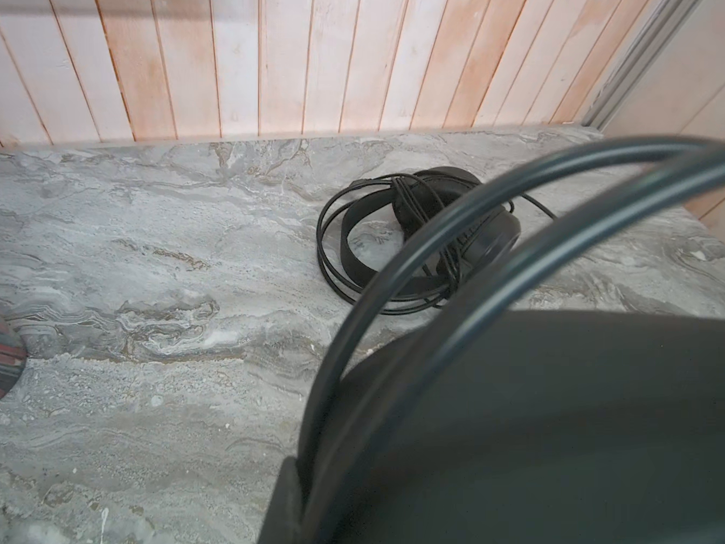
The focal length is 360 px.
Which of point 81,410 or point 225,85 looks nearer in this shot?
point 81,410

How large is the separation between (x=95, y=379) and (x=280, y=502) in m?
0.337

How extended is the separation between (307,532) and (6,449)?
361 mm

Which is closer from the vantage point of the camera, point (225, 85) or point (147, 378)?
point (147, 378)

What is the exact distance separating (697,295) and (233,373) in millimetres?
620

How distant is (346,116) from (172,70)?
292mm

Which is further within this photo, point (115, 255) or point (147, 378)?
point (115, 255)

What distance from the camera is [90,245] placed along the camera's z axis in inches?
15.38

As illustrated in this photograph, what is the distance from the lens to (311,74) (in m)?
0.572

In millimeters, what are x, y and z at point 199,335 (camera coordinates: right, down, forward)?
(-173, 62, 361)

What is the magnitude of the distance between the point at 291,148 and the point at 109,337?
0.371m

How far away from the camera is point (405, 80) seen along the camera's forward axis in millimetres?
641

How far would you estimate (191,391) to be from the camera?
12.90 inches

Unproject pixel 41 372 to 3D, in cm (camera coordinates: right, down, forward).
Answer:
(-30.5, 8.9, 30.2)

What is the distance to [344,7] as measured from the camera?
522 mm

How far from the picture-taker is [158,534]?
263mm

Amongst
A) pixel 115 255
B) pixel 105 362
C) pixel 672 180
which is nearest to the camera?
pixel 672 180

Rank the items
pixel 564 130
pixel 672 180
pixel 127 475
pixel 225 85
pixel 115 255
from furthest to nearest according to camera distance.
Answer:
pixel 564 130 → pixel 225 85 → pixel 115 255 → pixel 127 475 → pixel 672 180

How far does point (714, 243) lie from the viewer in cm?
65.2

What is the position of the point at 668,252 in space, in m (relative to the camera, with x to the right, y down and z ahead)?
(0.445, -0.029, 0.615)

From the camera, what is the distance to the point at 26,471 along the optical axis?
26.0 centimetres

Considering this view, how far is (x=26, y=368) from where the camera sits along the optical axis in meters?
0.300

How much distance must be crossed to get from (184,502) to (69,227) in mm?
334
